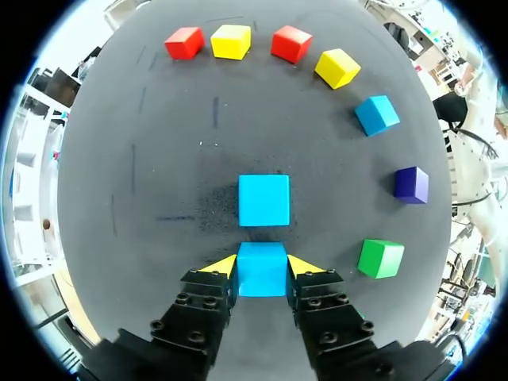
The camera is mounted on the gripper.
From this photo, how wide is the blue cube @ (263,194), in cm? From the image, the width of the blue cube @ (263,194) is estimated at 3 cm.
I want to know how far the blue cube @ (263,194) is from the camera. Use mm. The blue cube @ (263,194) has a depth from the camera of 98 mm.
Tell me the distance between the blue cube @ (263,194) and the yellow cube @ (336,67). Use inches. Straight-line distance, the blue cube @ (263,194) to the yellow cube @ (336,67): 5 in.
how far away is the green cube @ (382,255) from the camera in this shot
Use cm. The estimated depth of the green cube @ (382,255) from the camera is 10 cm.
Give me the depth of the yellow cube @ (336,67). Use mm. Looking through the camera, the yellow cube @ (336,67) is about 109 mm away.
